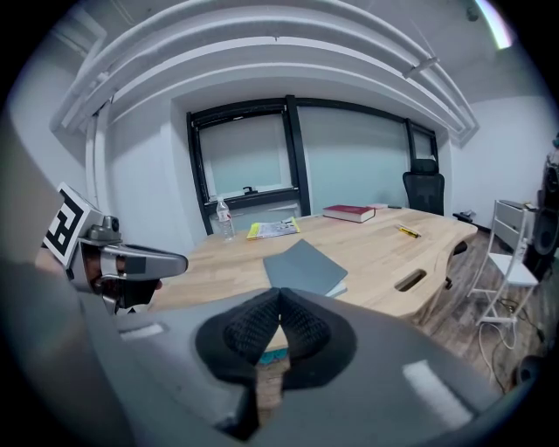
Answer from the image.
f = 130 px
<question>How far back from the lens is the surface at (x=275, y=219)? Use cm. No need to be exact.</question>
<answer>Approx. 128 cm</answer>
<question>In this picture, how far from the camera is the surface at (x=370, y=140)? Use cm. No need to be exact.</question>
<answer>Approx. 122 cm</answer>
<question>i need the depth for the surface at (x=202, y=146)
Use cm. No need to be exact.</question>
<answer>Approx. 100 cm</answer>
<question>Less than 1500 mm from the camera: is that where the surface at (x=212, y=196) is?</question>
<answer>Yes</answer>
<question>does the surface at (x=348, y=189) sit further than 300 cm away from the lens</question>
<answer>No</answer>
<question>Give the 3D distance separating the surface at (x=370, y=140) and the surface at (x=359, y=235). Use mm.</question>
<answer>Approx. 1453 mm</answer>
